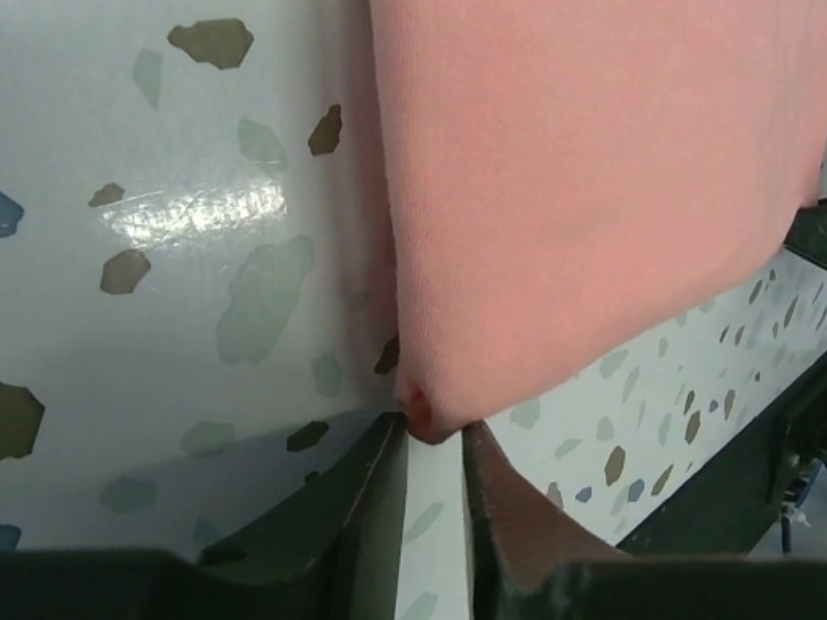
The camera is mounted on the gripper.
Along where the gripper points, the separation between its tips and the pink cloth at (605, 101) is 2 inches.
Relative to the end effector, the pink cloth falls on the right.
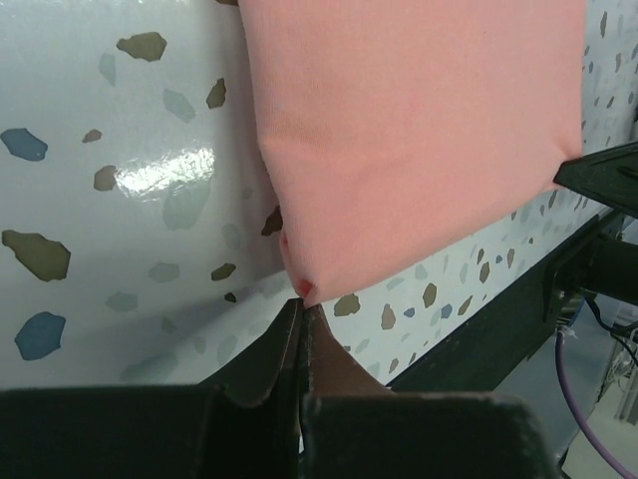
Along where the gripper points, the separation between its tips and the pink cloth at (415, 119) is 3 inches.
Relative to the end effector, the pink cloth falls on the right.
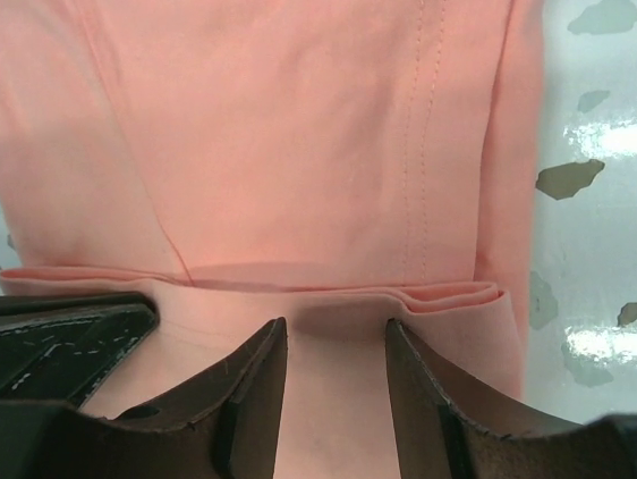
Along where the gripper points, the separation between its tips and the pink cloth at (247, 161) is 2 inches.
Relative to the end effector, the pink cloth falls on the left.
